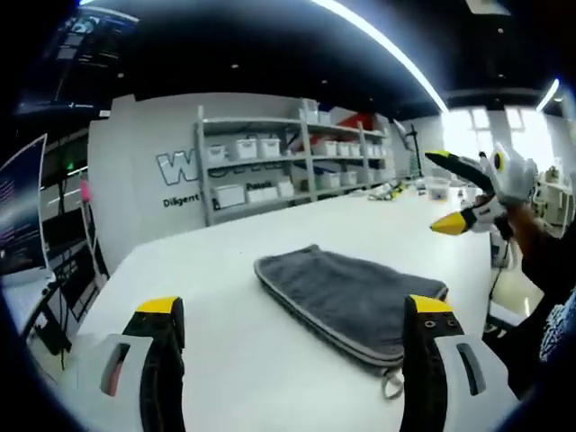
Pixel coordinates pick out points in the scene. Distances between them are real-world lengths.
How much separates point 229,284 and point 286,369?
0.249 metres

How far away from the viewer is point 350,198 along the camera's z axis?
1.412 m

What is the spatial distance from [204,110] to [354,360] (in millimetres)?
3483

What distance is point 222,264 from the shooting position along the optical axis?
1.604ft

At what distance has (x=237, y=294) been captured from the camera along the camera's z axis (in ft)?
1.102

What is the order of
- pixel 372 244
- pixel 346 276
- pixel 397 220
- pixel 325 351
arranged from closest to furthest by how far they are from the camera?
1. pixel 325 351
2. pixel 346 276
3. pixel 372 244
4. pixel 397 220

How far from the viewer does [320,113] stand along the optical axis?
3046mm

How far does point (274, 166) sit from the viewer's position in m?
3.388

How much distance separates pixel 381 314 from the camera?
20.2 centimetres

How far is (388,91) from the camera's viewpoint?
11.330ft

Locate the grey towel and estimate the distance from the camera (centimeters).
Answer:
[351,292], 26.8 centimeters

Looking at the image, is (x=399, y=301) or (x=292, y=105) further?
(x=292, y=105)

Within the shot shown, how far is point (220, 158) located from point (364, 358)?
2.619m

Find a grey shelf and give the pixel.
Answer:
[307,160]

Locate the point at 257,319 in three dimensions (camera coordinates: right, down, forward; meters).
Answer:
(-0.051, 0.160, 0.258)

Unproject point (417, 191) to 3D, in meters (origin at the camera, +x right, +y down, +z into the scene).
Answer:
(1.003, -0.192, 1.281)

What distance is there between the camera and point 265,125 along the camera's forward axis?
2.648 metres

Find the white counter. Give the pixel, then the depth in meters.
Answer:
[216,270], 0.453 meters

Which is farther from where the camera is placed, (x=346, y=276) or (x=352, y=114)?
(x=352, y=114)

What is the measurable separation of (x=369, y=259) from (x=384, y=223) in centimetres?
30.5
